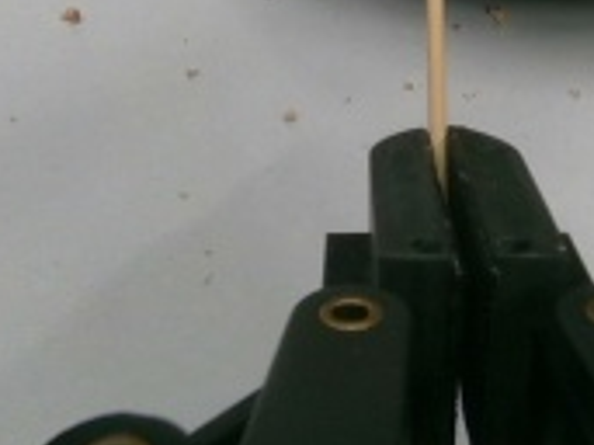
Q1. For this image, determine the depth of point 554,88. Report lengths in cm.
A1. 16.2 cm

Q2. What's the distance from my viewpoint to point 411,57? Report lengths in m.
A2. 0.166 m

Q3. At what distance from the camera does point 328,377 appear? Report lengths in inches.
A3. 2.5 in

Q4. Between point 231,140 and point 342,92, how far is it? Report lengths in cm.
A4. 2.6 cm

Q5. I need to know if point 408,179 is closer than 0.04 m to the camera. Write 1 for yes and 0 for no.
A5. 0

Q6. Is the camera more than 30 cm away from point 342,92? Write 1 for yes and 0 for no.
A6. 0

